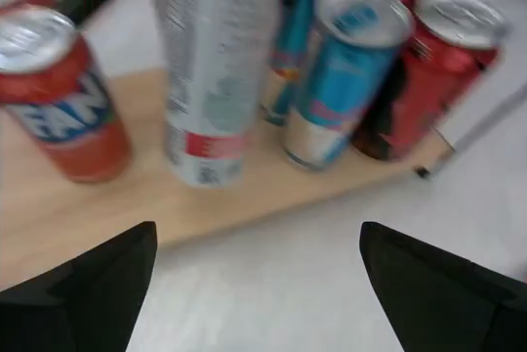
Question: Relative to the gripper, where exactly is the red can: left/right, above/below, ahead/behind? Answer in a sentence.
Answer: Along the gripper's own axes, the red can is offset from the fingertips by 4.2 inches to the left, 1.6 inches up and 3.5 inches forward.

